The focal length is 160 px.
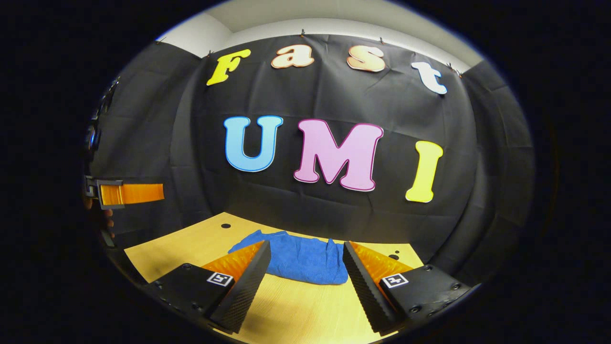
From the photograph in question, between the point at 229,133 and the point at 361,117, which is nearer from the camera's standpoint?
the point at 361,117

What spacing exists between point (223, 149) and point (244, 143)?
14.8 cm

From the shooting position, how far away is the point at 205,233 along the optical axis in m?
0.569

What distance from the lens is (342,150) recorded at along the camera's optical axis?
0.575 metres

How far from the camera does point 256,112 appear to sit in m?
0.623

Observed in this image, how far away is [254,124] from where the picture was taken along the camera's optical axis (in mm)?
640

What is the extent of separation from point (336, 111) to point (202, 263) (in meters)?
0.841

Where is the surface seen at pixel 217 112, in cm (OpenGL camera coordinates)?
(-49.3, 40.3, -66.2)

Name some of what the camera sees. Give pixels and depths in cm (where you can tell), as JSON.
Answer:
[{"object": "garment", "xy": [299, 260], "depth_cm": 47.8}, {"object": "black cloth wall", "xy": [152, 143]}, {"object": "table", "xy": [305, 310]}]

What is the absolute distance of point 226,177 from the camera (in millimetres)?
755

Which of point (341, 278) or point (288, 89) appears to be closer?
point (341, 278)

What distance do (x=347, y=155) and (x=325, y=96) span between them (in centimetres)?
29.2

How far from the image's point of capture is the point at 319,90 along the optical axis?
539 mm

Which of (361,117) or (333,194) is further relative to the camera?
(333,194)

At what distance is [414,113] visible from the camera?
1.549 feet

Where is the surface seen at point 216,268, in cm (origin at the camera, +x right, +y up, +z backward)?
(-6.6, -7.7, -7.7)

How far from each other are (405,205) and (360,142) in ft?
1.240

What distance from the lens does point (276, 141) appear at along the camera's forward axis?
2.087 ft
